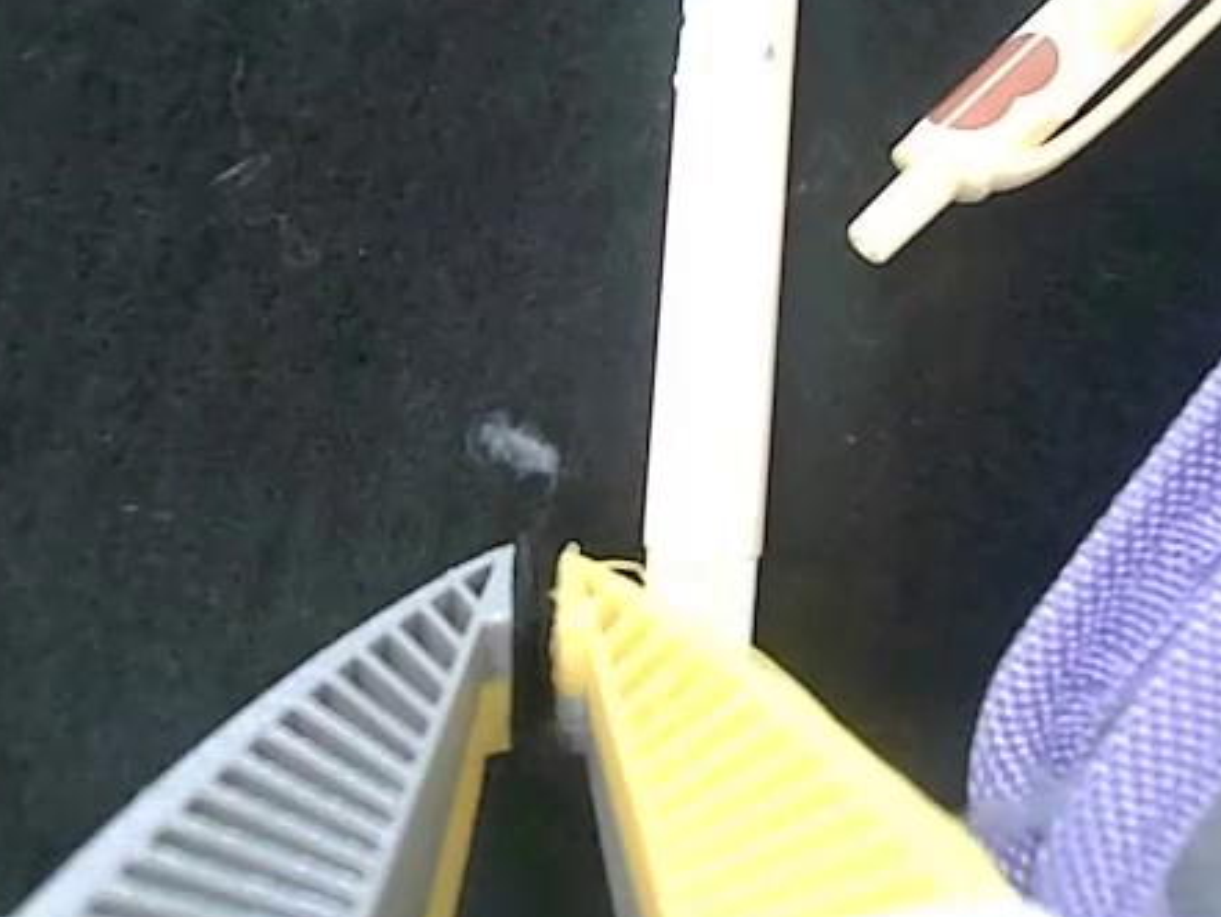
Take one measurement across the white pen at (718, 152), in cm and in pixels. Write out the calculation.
Physical size ~ 1.2 cm
Endpoints: (672, 149), (785, 157)
Size in the image = sqrt((785 - 672)**2 + (157 - 149)**2) = 113 px
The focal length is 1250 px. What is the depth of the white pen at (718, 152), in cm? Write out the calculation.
Distance from the camera = focal length * physical size / size in the image = 1250 * 1.2 / 113 = 13.3 cm
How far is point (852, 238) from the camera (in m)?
0.135
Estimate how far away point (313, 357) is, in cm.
13.2
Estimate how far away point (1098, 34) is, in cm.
13.1
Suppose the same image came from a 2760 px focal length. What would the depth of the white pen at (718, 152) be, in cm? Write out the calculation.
Distance from the camera = focal length * physical size / size in the image = 2760 * 1.2 / 113 = 29.3 cm
